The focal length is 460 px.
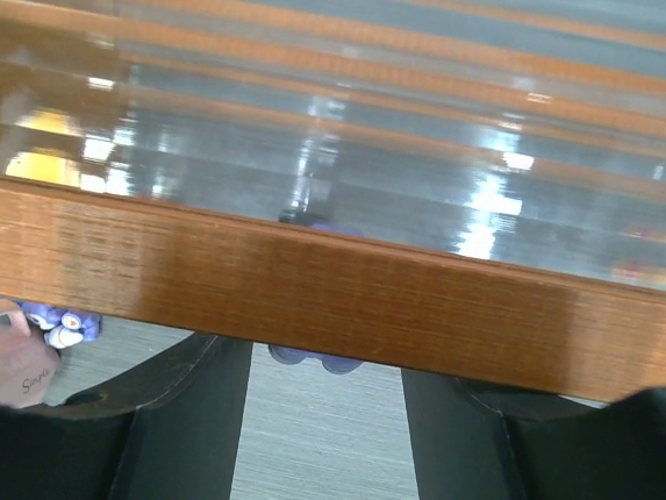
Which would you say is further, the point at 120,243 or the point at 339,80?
the point at 339,80

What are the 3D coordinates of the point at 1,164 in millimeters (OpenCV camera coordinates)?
(-153, -39, 209)

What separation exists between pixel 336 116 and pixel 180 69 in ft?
0.24

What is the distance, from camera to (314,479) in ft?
1.32

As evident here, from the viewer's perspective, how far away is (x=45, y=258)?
0.289 ft

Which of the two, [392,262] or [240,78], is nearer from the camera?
[392,262]

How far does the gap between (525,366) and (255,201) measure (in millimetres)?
149

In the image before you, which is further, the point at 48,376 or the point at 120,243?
the point at 48,376

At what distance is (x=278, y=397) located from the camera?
0.39m

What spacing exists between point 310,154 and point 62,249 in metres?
0.14

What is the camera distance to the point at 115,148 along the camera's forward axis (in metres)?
0.21

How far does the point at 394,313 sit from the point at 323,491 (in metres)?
0.38

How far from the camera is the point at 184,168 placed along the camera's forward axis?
8.35 inches

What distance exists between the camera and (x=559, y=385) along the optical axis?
0.08 metres

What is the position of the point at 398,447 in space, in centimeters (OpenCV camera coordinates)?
(5.7, 17.3, 39.5)

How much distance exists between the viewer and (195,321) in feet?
0.29

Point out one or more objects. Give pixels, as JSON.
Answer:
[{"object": "wooden rail", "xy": [308, 288]}, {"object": "purple toy", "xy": [342, 364]}]

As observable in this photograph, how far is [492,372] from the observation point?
8.5 cm
